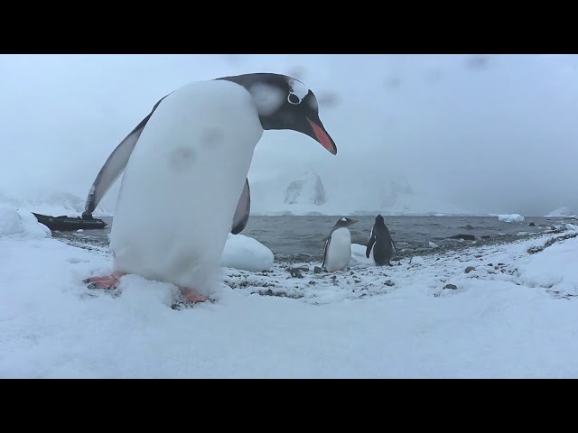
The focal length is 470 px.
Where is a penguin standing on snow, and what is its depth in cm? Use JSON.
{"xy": [194, 176], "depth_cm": 97.5}
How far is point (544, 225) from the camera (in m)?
1.248
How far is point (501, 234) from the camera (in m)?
1.286
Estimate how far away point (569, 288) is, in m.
0.999
